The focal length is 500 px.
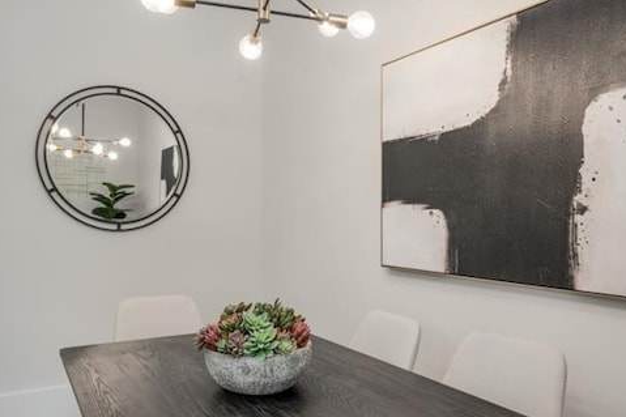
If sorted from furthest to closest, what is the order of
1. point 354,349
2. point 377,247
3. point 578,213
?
point 377,247 > point 354,349 > point 578,213

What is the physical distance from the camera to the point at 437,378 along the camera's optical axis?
2.25 m

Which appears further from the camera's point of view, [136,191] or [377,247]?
[136,191]

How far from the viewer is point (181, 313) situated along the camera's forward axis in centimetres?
243

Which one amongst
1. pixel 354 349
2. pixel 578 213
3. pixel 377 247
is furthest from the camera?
pixel 377 247

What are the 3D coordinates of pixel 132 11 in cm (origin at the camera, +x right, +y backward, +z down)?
(-115, -324, -125)

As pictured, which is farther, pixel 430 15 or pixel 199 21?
pixel 199 21

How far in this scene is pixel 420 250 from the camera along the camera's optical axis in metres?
2.27

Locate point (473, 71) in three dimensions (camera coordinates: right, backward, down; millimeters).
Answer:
(642, -2036, -546)

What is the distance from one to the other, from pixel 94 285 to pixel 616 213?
9.18 feet

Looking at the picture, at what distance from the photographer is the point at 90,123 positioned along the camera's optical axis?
10.2 ft

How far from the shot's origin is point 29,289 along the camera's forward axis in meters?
2.91

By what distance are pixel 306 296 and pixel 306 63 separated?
148 centimetres

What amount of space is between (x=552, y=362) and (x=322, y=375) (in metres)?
0.69

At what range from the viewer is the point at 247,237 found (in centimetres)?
362

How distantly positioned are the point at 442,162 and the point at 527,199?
449mm

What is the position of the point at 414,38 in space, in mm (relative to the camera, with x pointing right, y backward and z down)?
(475, -2383, -790)

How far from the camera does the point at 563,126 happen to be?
1.71 m

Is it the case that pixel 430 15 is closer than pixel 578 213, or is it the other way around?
pixel 578 213

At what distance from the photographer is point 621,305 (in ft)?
5.17

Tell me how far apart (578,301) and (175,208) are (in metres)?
2.50

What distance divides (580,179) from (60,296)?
2.82 m

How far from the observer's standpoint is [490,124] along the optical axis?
196 cm
